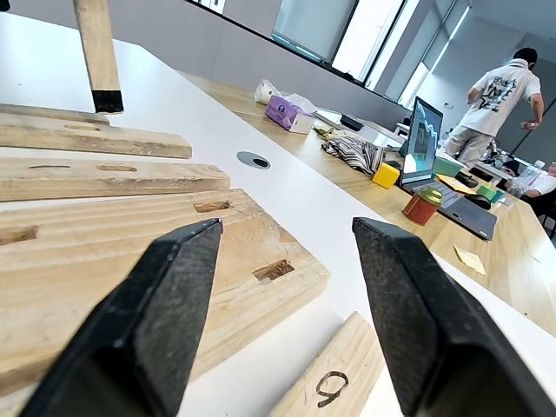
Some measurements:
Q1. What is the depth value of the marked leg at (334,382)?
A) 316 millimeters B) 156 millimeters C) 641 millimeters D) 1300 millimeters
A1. B

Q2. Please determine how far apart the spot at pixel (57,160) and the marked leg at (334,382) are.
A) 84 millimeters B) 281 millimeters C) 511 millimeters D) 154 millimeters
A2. B

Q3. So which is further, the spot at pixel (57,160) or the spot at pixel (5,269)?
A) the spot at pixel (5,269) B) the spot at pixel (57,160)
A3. B

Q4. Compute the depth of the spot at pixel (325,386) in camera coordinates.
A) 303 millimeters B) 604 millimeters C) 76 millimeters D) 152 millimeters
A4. D

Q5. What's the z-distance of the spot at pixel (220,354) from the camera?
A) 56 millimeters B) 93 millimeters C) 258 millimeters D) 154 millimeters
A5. D

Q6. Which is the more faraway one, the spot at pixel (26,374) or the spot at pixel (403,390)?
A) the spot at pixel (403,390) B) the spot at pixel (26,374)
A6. B

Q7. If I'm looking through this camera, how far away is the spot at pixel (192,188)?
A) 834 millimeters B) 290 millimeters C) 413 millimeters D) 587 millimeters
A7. B

